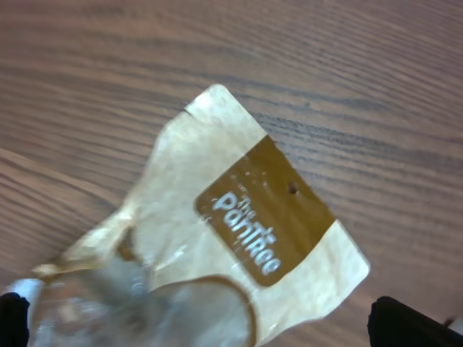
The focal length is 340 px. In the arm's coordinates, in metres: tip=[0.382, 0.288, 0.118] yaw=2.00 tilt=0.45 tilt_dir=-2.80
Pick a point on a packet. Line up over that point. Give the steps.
Packet: at (222, 261)
Spot straight below the gripper: (199, 245)
Error right in the image ≈ 0.015 m
Error up in the image ≈ -0.010 m
Image right, in the arm's axes = (cos(yaw), sin(yaw)) = (cos(2.00), sin(2.00)) = (-0.416, 0.909)
Image up, in the arm's axes = (-sin(yaw), cos(yaw)) = (-0.909, -0.416)
Move = error right × image right + error up × image up = 0.015 × (-0.416, 0.909) + (-0.010) × (-0.909, -0.416) = (0.003, 0.018) m
Goal = tip + move = (0.382, 0.288) + (0.003, 0.018) = (0.385, 0.306) m
Length of the move = √(0.003² + 0.018²) = 0.018 m
Already lined up (within 0.02 m)? 0.018 < 0.02, so yes
